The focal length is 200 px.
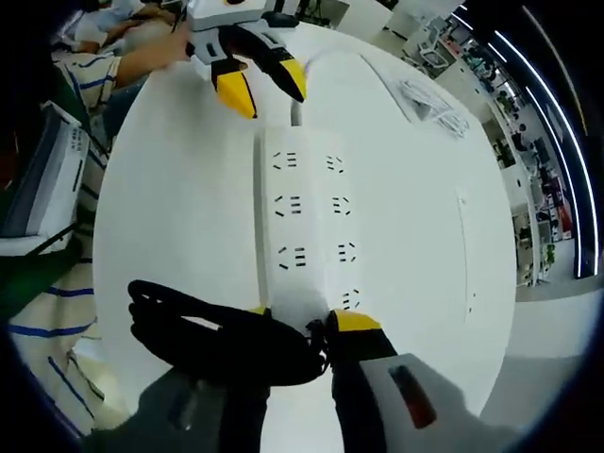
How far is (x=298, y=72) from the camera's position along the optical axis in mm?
145

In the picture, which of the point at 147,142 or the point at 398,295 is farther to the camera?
the point at 398,295

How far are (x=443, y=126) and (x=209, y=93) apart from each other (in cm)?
49.8

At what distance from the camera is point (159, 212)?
16.4cm

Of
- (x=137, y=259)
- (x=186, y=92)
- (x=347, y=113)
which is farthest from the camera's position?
(x=347, y=113)

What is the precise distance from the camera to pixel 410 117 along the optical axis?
0.310 meters

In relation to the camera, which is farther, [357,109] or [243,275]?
[357,109]

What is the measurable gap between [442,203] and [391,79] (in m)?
0.300

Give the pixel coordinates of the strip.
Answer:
[308,230]

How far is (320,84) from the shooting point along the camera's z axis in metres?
0.258

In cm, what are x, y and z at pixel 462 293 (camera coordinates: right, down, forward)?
(30.4, 12.8, 26.6)

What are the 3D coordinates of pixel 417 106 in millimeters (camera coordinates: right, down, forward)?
(251, -256, 319)

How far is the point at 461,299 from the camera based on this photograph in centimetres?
26.3

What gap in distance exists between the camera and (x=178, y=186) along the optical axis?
0.175m

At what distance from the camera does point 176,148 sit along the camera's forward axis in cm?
17.9

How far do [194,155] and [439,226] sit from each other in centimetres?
36.1

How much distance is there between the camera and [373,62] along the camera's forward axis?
332 millimetres

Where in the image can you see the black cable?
[222, 329]

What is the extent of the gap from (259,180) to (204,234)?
7.8 centimetres
